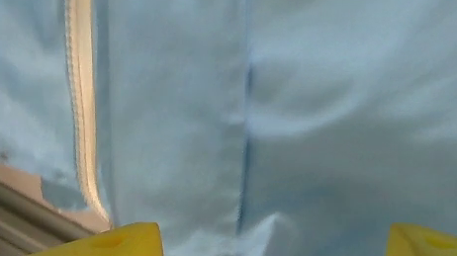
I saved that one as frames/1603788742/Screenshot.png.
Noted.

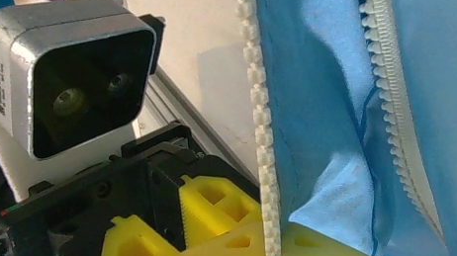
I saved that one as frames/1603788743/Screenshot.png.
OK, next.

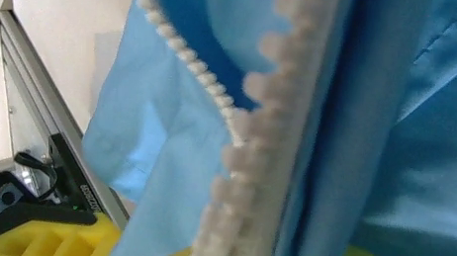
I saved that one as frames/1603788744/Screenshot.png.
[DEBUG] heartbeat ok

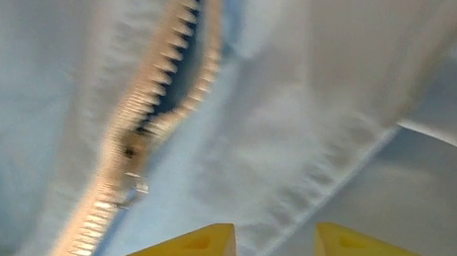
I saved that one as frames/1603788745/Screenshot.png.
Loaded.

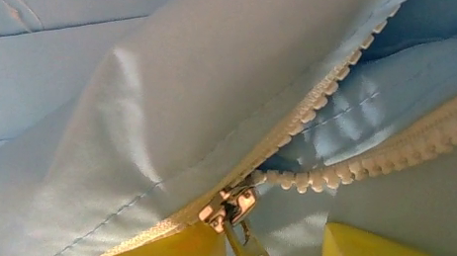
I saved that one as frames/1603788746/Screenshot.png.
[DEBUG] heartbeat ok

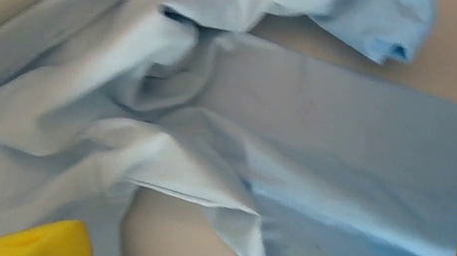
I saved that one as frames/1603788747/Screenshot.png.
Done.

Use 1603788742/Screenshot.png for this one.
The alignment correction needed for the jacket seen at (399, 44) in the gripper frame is 3.9 centimeters right and 3.5 centimeters up.
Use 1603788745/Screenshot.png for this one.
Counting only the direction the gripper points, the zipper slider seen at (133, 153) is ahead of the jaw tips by 3.7 centimeters.
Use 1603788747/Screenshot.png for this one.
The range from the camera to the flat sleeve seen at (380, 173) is 27.4 centimeters.
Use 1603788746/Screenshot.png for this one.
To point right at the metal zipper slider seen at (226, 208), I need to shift 1.1 centimeters left and 1.1 centimeters up.
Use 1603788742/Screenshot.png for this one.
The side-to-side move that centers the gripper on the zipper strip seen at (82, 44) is 7.9 centimeters left.
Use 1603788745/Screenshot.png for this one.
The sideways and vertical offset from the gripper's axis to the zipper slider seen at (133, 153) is 4.6 centimeters left and 0.1 centimeters up.
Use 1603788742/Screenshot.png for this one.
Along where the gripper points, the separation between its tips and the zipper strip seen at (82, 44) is 8.4 centimeters.
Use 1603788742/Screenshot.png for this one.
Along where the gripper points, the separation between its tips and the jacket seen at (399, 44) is 4.7 centimeters.
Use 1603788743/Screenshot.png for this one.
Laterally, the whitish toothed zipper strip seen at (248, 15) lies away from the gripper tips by 0.5 centimeters left.
